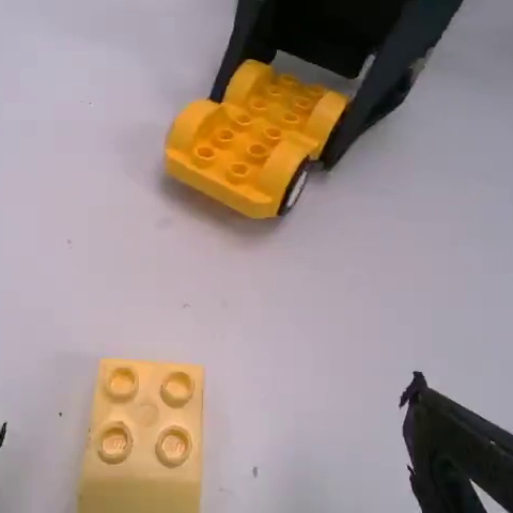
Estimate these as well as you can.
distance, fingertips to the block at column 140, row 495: 33 millimeters
